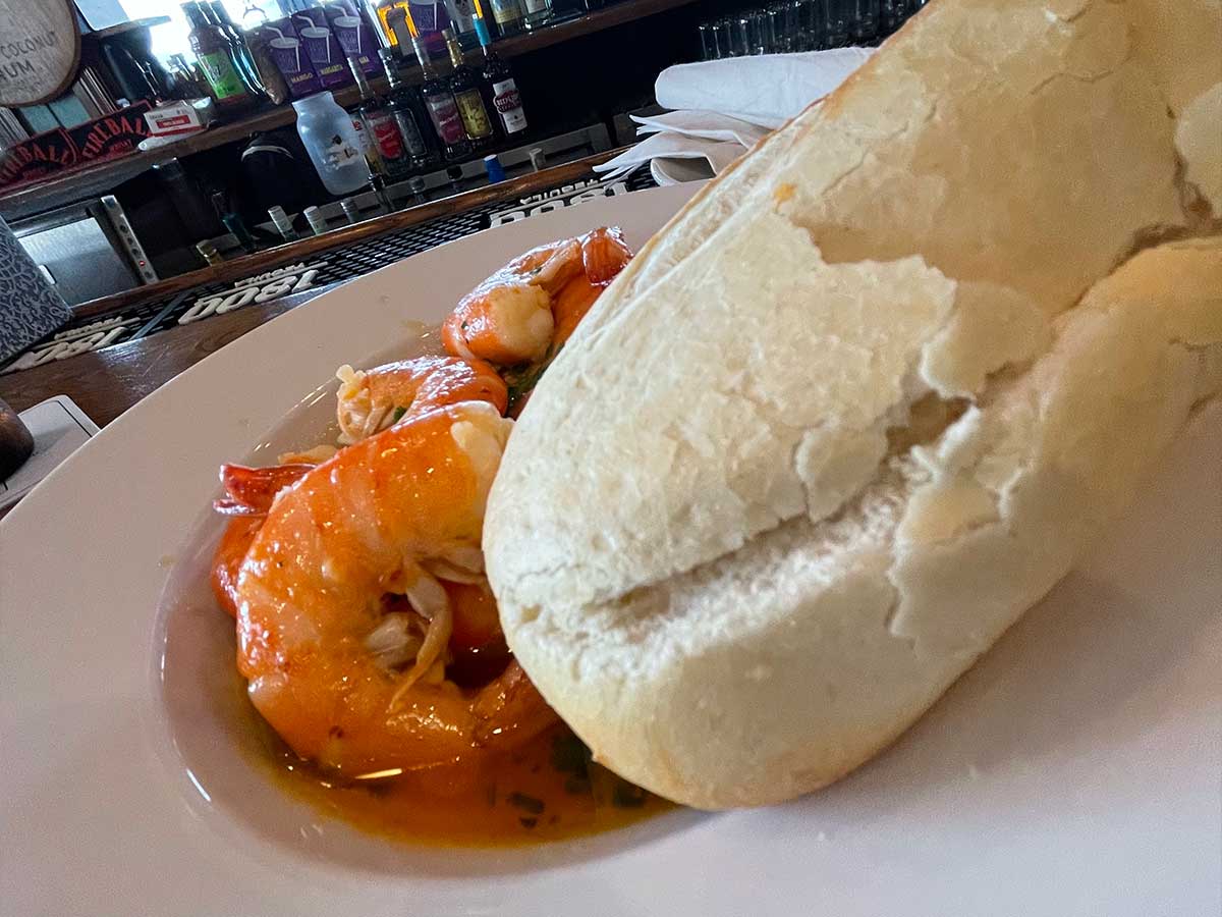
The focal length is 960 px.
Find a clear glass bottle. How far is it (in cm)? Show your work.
Location: (441, 106)
Endpoints: (415, 37), (459, 158)
Apparent size = √((459 − 415)² + (158 − 37)²) = 129 px
Real size ≈ 27.0 cm
Distance from the camera = focal length × real size / apparent size = 960 × 27.0 / 129 = 200.9 cm
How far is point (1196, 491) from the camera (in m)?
0.49
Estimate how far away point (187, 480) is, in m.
0.78
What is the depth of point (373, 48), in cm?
211.4
